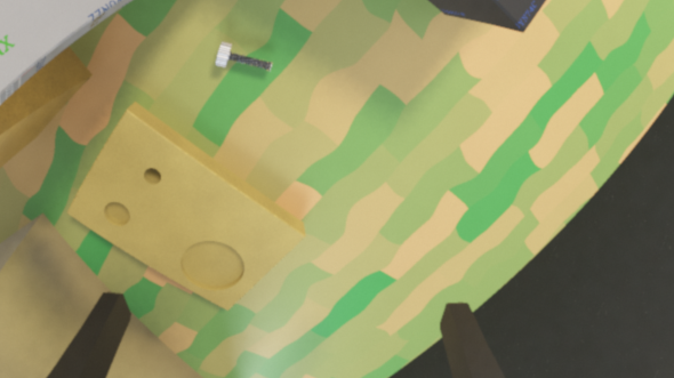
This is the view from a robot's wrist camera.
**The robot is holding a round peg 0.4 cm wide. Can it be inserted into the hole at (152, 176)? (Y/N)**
Y

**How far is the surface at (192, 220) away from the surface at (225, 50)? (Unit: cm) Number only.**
7.5

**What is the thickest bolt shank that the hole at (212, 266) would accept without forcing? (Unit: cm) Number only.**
3.1

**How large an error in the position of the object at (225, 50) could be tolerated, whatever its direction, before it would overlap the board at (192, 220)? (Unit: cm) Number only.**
3.4

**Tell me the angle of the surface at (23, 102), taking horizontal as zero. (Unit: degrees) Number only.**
90

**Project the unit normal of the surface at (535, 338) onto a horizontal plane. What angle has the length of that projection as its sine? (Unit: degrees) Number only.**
90

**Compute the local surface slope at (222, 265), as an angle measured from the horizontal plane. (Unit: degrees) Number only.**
0

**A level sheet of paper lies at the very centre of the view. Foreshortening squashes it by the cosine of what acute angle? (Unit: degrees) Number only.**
30

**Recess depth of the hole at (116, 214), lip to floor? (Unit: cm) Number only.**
0.5

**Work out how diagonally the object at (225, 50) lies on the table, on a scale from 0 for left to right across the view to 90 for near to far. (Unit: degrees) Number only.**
20

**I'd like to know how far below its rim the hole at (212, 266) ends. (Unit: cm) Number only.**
0.4

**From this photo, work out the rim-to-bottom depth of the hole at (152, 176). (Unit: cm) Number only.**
1.0

